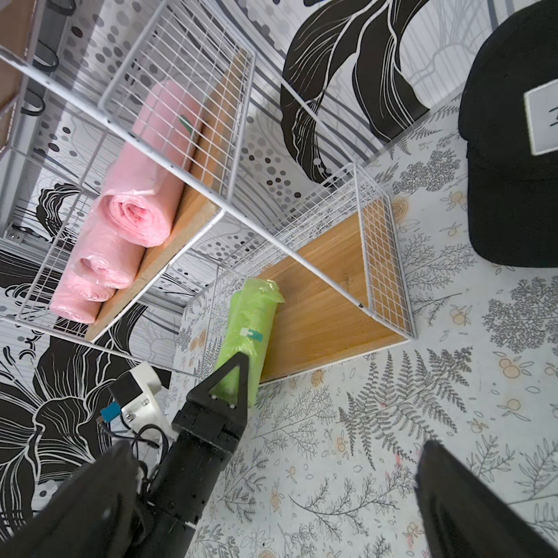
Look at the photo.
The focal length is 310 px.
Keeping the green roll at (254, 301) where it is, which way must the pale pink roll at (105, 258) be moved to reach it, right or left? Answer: right
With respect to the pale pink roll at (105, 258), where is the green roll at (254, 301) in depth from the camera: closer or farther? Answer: farther
